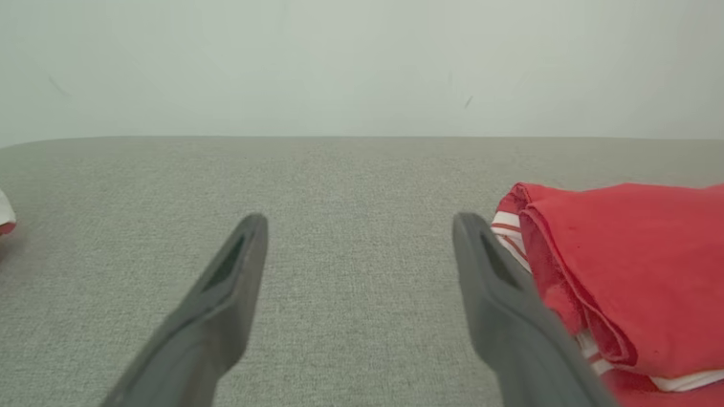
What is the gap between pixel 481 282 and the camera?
3.62 inches

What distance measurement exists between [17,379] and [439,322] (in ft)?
0.739

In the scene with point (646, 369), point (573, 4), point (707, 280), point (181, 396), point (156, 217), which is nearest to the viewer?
point (181, 396)

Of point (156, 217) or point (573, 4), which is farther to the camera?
point (573, 4)

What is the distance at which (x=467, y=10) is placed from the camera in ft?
2.085

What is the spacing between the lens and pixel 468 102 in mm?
697

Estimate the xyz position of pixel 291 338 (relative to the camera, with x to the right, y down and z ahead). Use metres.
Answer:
(-0.039, 0.075, 0.252)

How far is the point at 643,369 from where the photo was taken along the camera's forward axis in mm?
210

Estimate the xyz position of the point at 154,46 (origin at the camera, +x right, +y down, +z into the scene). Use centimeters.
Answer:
(-28.1, -21.3, 62.0)

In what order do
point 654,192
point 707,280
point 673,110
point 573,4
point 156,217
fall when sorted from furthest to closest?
1. point 673,110
2. point 573,4
3. point 156,217
4. point 654,192
5. point 707,280

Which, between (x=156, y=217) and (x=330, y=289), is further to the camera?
(x=156, y=217)

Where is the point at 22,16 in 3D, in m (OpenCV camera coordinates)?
(-0.445, -0.246, 0.588)

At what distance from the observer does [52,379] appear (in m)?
0.225

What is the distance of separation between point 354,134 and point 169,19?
0.295 meters

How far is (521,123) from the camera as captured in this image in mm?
719

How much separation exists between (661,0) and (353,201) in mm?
586

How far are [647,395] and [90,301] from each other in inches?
11.98

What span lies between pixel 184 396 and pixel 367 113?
0.644 meters

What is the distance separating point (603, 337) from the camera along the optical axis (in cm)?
23.1

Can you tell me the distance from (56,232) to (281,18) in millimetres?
413

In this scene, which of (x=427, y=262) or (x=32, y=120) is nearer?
(x=427, y=262)

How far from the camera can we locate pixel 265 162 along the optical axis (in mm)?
435

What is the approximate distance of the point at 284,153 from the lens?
0.458 metres
